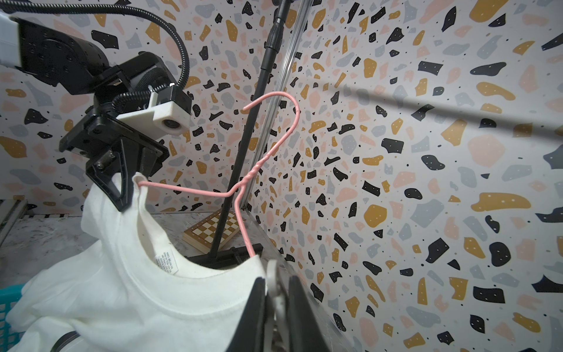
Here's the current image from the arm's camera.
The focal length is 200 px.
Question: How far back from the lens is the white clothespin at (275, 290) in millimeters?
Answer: 84 millimeters.

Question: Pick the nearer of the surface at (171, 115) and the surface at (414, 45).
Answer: The surface at (171, 115).

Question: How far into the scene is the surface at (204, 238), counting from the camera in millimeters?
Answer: 662 millimeters.

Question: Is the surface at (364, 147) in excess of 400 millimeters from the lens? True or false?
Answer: True.

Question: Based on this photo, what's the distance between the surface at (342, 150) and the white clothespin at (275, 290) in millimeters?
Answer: 614 millimeters.

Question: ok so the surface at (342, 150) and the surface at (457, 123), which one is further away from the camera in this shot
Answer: The surface at (342, 150).

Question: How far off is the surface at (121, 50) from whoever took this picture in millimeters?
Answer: 573 millimeters.

